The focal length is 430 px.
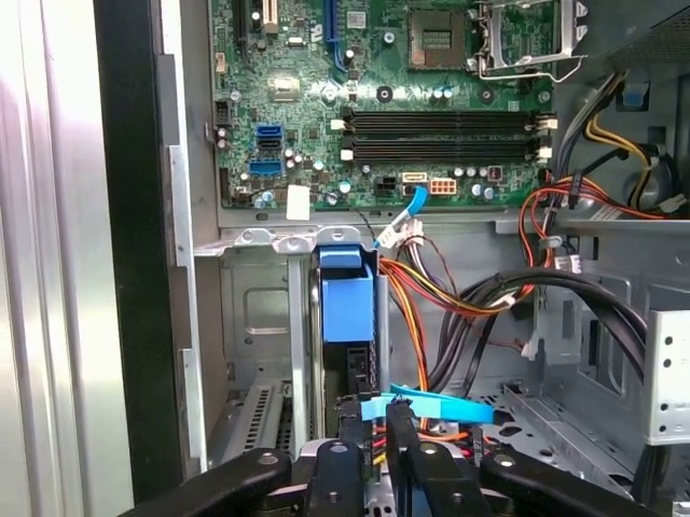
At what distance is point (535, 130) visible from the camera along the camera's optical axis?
31.7 cm

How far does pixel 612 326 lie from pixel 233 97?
28.6 centimetres

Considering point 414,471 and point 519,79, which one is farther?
point 519,79

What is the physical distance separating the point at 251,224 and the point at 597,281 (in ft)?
0.80

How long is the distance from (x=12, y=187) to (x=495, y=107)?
370mm

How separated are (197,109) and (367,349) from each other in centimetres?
18.8

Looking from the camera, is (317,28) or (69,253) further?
(69,253)

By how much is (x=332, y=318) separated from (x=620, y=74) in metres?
0.29

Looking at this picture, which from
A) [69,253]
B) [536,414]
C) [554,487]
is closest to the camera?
[554,487]

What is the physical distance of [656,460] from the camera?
0.21m

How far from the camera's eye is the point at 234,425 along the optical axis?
0.29 metres

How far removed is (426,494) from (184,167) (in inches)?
5.33

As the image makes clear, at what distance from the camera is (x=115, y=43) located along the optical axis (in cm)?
14.7

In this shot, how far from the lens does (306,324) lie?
0.19 metres

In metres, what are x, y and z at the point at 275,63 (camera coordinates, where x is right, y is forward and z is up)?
(-0.050, 0.307, 0.146)

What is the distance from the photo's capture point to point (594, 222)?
27.2cm

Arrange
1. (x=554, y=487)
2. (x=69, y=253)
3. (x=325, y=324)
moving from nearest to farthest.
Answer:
(x=554, y=487)
(x=325, y=324)
(x=69, y=253)

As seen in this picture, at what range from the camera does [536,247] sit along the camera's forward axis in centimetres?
33.5

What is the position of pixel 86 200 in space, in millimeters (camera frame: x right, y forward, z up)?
(-198, 325, 48)

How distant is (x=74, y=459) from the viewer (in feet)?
1.13

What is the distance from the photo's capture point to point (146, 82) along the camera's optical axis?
0.15 meters

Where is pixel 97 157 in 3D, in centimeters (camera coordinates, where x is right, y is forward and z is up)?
(-18.9, 32.2, 8.1)

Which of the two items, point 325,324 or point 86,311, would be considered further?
point 86,311
